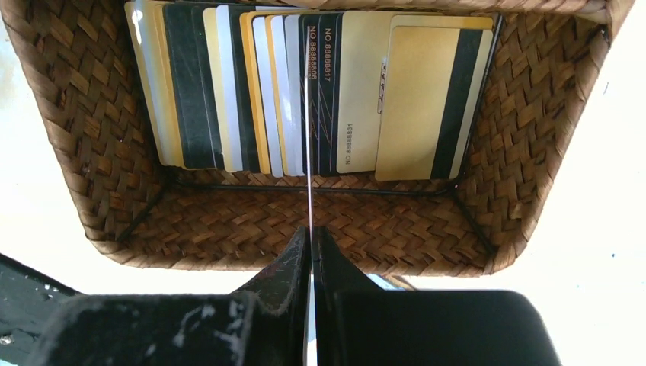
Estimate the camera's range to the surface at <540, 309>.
about 10.6 in
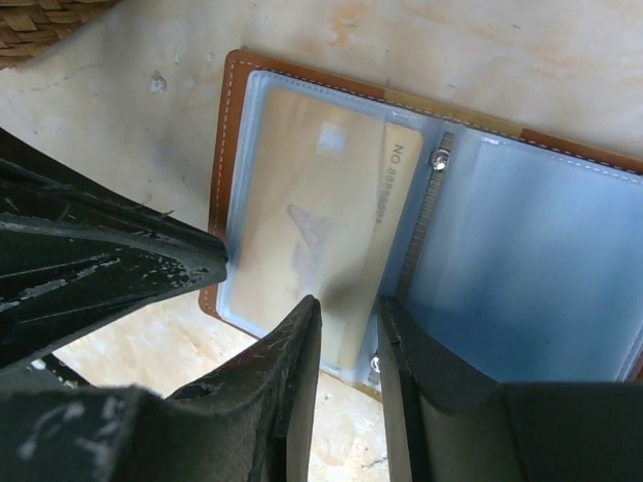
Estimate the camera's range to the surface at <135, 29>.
about 7.2 in
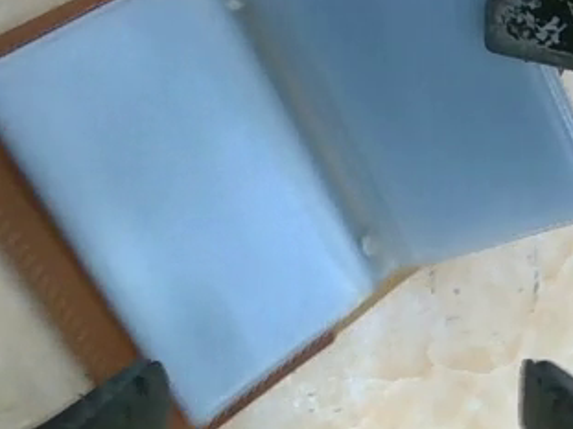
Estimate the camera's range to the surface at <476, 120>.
about 7.1 in
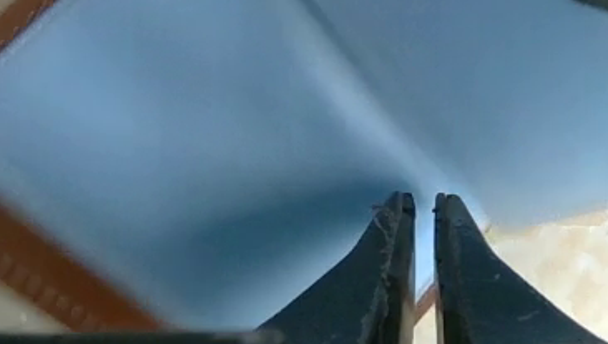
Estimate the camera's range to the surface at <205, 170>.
about 5.4 in
